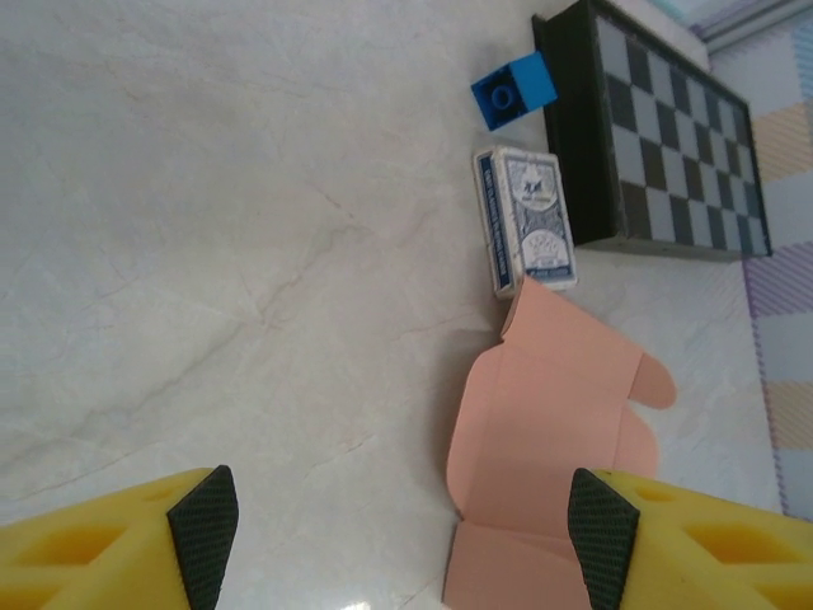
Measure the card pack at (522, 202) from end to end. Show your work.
Real size ~ 8.2 cm
Endpoints: (513, 146), (535, 279)
Size in the image = sqrt((535 - 513)**2 + (279 - 146)**2) = 135 px
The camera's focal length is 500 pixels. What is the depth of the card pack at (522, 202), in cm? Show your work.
Distance from the camera = focal length * real size / size in the image = 500 * 8.2 / 135 = 30.4 cm
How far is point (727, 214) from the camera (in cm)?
47.8
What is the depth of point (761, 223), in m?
0.549
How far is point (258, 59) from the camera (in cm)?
22.3
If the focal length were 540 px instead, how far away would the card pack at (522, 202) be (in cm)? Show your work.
Distance from the camera = focal length * real size / size in the image = 540 * 8.2 / 135 = 32.8 cm
